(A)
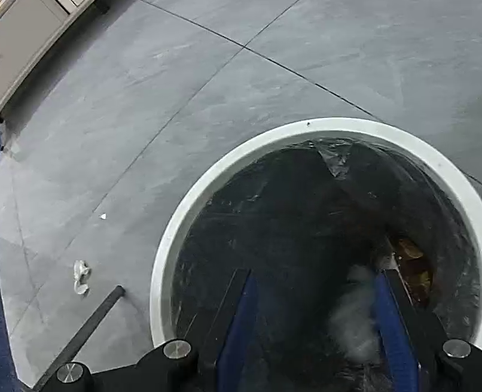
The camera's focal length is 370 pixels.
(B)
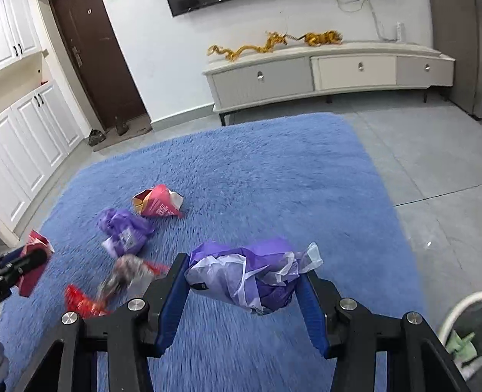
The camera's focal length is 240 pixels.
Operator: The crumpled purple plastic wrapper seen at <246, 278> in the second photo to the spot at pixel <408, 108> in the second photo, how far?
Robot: about 170.5 cm
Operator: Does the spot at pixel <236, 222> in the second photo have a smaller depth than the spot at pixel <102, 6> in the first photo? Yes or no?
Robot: yes
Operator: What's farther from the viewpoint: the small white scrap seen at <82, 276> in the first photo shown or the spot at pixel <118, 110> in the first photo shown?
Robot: the spot at pixel <118, 110> in the first photo shown
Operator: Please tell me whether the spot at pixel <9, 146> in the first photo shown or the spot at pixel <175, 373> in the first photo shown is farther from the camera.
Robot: the spot at pixel <9, 146> in the first photo shown
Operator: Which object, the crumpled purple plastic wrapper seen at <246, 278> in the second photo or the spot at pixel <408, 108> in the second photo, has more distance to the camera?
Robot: the spot at pixel <408, 108> in the second photo
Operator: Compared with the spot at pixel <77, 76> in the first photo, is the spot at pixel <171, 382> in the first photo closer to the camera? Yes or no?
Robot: yes
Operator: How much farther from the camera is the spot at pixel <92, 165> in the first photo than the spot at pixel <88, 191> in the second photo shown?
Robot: 50.1 cm
